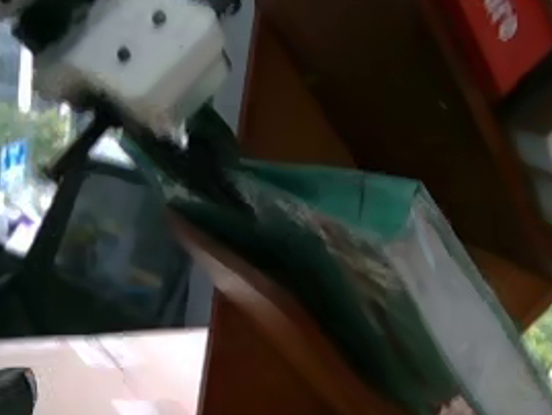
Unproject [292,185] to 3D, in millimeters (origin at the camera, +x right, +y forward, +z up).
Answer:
(6, 324, 8)

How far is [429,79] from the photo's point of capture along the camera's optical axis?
1.240 feet

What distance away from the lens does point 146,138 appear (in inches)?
13.60

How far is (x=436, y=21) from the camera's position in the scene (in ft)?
1.137

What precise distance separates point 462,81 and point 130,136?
0.478 ft

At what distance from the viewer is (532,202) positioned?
0.404m

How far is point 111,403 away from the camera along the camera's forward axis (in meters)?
0.598

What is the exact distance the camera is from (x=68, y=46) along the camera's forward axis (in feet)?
1.091

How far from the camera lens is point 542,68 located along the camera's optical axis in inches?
15.51

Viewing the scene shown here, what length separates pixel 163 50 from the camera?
0.316 metres

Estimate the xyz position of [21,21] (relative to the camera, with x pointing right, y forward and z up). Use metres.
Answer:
(-0.104, 0.336, 0.075)

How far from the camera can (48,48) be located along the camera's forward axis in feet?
1.122

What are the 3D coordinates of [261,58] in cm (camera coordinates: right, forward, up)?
(-0.8, 45.6, 8.0)
